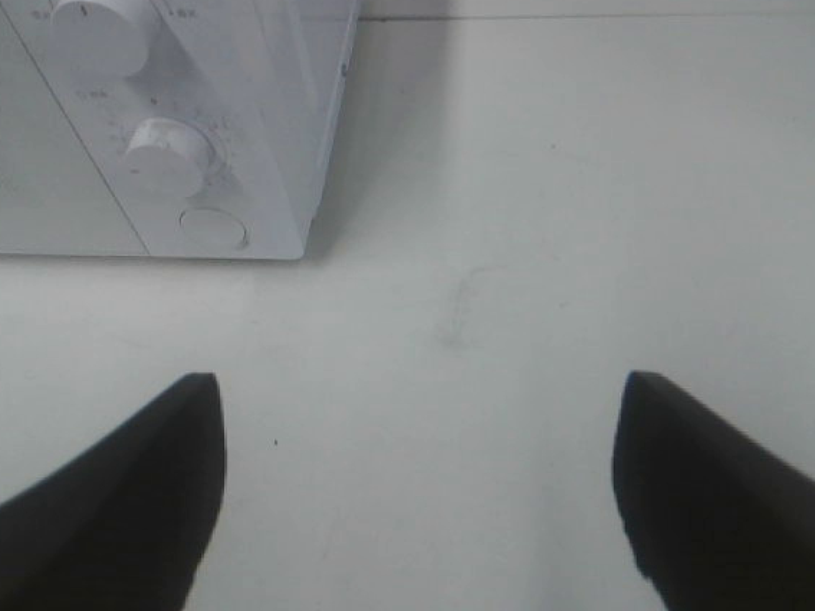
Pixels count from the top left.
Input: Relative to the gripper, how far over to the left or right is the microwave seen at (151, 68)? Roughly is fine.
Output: Should be 11 centimetres left.
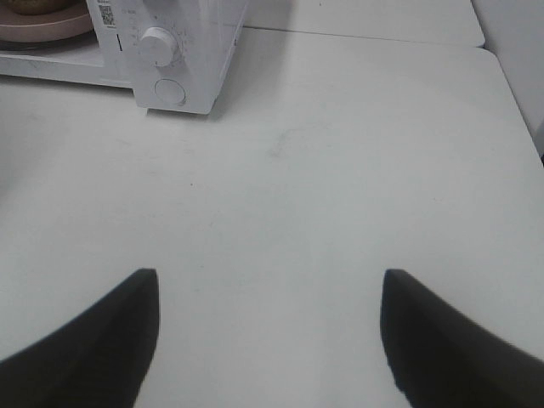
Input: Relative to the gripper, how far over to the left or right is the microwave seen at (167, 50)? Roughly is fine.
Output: Should be 10 centimetres left.
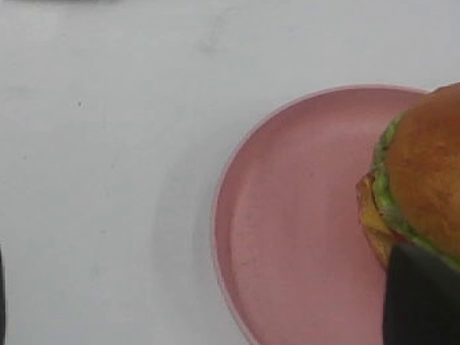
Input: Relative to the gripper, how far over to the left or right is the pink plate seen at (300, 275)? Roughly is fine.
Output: Should be 6 centimetres right.
